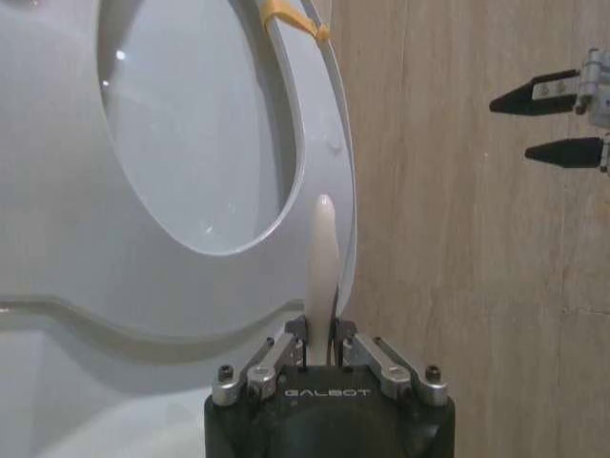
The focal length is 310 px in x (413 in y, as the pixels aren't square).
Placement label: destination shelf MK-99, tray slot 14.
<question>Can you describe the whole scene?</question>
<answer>A dark gripper at the bottom of the view holds a pale, tapered object over a white toilet with an open-ringed seat. A yellow-orange strap is wrapped around the seat near the top. On the right is a tan, streaky floor, with the dark tips of another gripper reaching in from the edge.</answer>
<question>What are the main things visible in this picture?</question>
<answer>Toilet with seat, yellow-orange strap, robot grippers, pale held object, tan floor</answer>
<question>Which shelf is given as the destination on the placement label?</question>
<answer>MK-99</answer>
<question>Tell me the distance from the camera to the point @ (321, 266). I need it in centimeters. Leave out the unit.</question>
<answer>19</answer>
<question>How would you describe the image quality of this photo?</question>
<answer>The photo is somewhat soft and low in resolution, with fairly muted lighting.</answer>
